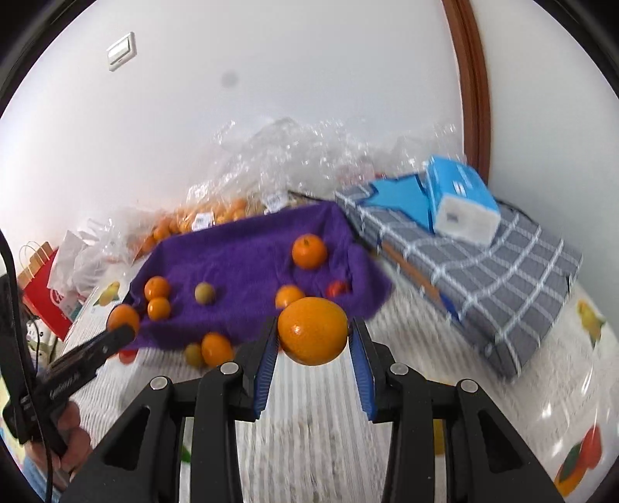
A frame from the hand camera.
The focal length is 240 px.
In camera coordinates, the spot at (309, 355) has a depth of 4 inches.
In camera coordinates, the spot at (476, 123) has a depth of 16 inches.
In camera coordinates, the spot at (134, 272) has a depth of 15 inches.
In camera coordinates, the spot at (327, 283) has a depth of 10 inches.
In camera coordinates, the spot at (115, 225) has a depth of 13 inches.
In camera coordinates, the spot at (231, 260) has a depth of 13 inches.
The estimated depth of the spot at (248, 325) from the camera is 8 inches.
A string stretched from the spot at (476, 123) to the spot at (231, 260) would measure 24 inches.
